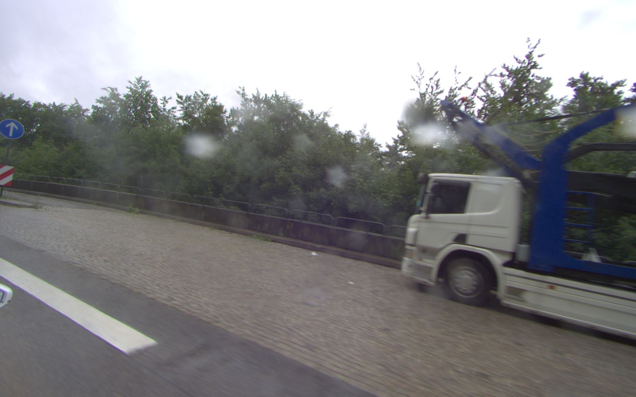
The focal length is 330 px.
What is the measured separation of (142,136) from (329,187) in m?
16.1

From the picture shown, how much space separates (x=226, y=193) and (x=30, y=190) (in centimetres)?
885

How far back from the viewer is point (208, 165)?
23.1m

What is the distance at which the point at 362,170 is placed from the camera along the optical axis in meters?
16.5

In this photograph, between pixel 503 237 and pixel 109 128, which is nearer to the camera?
pixel 503 237

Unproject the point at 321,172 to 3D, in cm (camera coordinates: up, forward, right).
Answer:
(185, 1811, 11)

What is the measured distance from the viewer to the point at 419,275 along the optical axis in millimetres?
7176

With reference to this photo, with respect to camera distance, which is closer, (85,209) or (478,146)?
(478,146)

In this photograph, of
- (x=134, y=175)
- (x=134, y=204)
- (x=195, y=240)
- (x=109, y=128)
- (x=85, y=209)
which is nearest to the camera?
(x=195, y=240)

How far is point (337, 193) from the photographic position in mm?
16637

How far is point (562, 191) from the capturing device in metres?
5.92

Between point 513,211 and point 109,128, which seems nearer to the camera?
point 513,211

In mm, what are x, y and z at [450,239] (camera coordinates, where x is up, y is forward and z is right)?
(-641, 6880, 2769)

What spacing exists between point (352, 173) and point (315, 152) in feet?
13.4

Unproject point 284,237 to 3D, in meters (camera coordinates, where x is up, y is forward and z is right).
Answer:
(-1.16, 13.01, -1.40)

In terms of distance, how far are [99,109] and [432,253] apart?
45928 millimetres

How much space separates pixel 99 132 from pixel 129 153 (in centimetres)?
2049

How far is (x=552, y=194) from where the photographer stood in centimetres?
600

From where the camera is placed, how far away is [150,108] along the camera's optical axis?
37767 mm

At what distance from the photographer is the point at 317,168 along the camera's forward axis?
18.6 metres

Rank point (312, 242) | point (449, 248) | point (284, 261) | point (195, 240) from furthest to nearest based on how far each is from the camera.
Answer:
point (312, 242) → point (195, 240) → point (284, 261) → point (449, 248)

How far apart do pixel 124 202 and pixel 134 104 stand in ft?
83.0

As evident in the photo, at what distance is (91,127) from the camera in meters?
39.1
